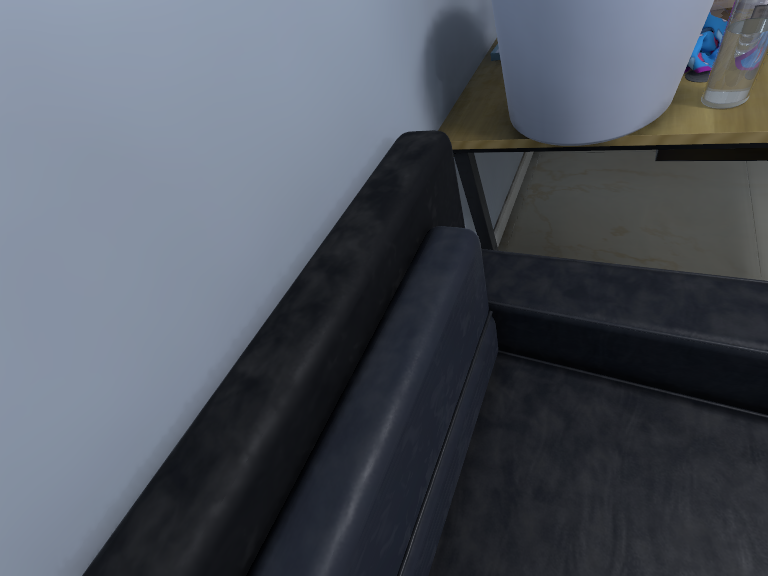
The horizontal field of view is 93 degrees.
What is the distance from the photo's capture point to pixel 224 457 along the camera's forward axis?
350mm

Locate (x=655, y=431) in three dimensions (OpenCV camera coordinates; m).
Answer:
(0.483, 0.256, 0.647)

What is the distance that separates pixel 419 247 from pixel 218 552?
45.0 cm

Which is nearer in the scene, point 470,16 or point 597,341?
point 597,341

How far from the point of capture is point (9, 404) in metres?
0.28

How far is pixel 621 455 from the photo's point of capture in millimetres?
639

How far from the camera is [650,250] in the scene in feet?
4.43

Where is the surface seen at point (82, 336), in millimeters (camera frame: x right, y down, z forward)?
(-264, 42, 318)

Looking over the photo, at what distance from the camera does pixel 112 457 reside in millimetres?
356

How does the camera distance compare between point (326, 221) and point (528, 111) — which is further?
point (528, 111)

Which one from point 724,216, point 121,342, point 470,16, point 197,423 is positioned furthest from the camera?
point 724,216

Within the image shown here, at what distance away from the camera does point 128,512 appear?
0.35 meters

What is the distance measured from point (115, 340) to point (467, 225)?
41.14 inches

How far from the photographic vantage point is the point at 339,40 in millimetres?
536

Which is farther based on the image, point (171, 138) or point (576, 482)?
point (576, 482)

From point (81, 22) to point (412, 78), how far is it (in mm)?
583

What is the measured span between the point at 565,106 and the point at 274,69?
0.47 meters

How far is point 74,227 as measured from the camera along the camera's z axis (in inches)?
11.83

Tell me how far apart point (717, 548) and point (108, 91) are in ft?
3.06

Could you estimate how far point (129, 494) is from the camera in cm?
37.6

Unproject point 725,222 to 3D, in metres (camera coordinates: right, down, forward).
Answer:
(1.255, -0.241, 1.336)

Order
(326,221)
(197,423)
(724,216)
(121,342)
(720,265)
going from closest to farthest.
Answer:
1. (121,342)
2. (197,423)
3. (326,221)
4. (720,265)
5. (724,216)

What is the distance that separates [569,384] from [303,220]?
61.3 cm
